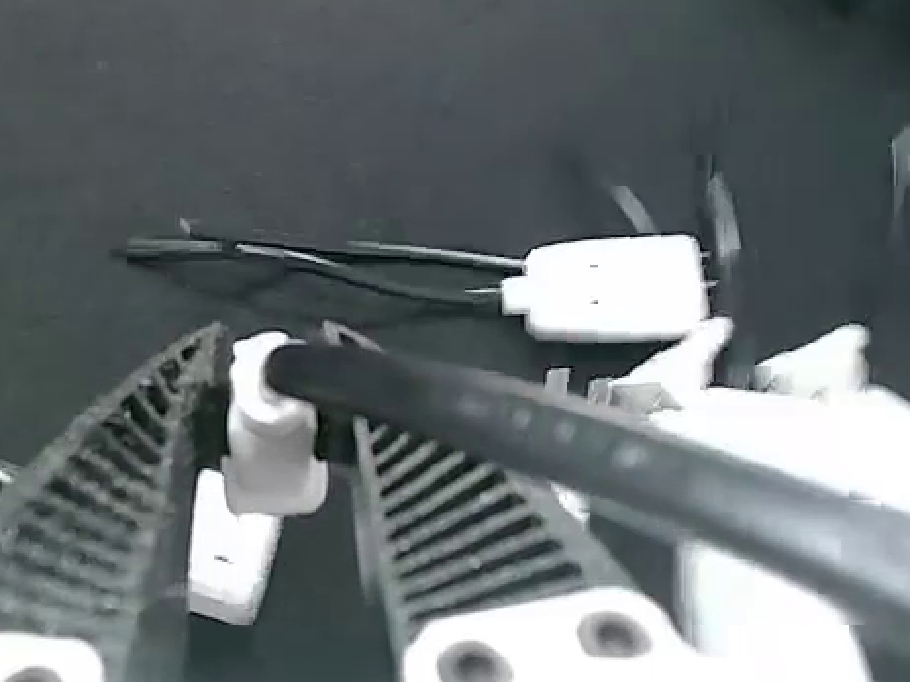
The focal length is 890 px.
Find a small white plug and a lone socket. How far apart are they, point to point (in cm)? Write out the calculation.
Small white plug: at (269, 443), depth ≈ 11.7 cm
Lone socket: at (232, 559), depth ≈ 21.9 cm
Gap across the image ≈ 5.5 cm
Depth gap = 21.9 - 11.7 = 10.2 cm
Total distance = √(gap across the image² + depth gap²) = √(5.5² + 10.2²) = 11.6 cm
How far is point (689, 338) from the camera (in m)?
0.281
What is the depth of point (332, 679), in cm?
21.7
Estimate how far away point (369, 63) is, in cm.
38.3
